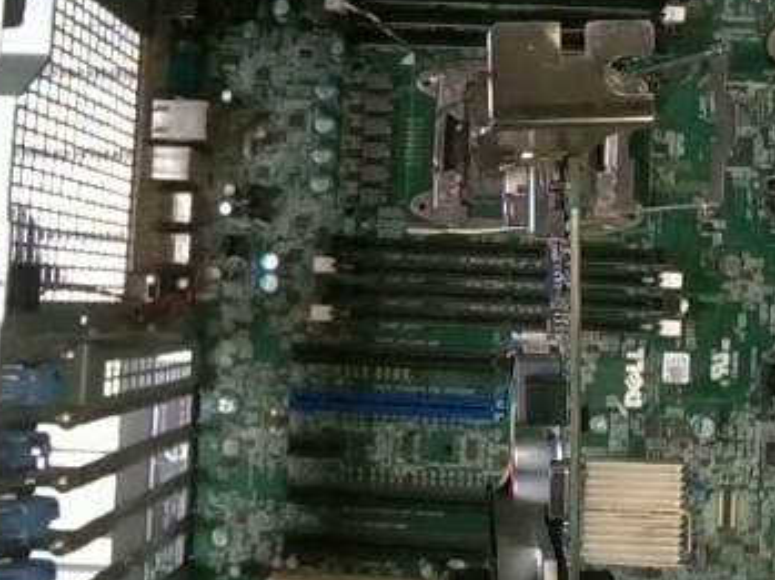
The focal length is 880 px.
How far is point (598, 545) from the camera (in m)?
0.378
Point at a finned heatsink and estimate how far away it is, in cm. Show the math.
Location: (625, 516)
Opposite edges: (637, 461), (637, 567)
Size in the image = 567 - 461 = 106 px
Actual size ≈ 4.5 cm
Distance from the camera = focal length × actual size / size in the image = 880 × 4.5 / 106 = 37.4 cm
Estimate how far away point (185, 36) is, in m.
0.398
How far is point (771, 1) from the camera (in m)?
0.393
